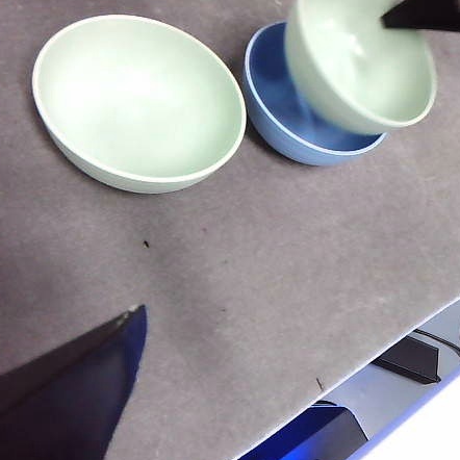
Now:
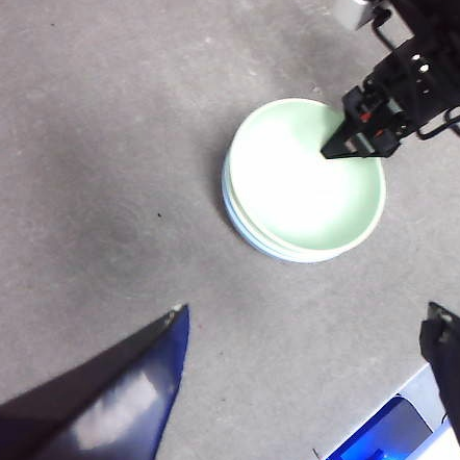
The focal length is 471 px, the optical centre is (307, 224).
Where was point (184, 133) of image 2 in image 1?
[204, 38]
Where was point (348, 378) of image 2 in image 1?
[356, 313]
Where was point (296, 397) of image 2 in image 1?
[302, 321]
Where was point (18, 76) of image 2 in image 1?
out of view
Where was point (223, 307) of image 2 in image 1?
[231, 216]
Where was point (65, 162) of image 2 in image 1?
hidden
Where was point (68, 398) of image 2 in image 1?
on the gripper
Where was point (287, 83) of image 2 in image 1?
hidden
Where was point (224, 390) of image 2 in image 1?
[225, 301]
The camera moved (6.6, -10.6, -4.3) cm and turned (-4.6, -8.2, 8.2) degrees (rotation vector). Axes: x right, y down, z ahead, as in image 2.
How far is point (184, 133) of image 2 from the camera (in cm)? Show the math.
In image 1: (204, 38)
Lens distortion: small
Without the rotation = (204, 38) rotated by (4.6, 8.2, -8.2) degrees = (242, 10)
Parallax in y = 10 - 133 = -123 px
Pixels from centre = 10 - 224 = -214 px
Depth = (focal length × move down - pixels from centre × move ahead) / parallax = (471 × (-10.6) - (-214) × (-4.3)) / (-123) = (-4992.6 - 920.2) / (-123) = -5912.8 / (-123) = 48.1 cm
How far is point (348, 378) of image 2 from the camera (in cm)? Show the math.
In image 1: (356, 313)
Lens distortion: small
Without the rotation = (356, 313) rotated by (4.6, 8.2, -8.2) degrees = (434, 263)
Parallax in y = 263 - 378 = -115 px
Pixels from centre = 263 - 224 = 39 px
Depth = (focal length × move down - pixels from centre × move ahead) / parallax = (471 × (-10.6) - 39 × (-4.3)) / (-115) = (-4992.6 - (-167.7)) / (-115) = -4824.9 / (-115) = 42.0 cm
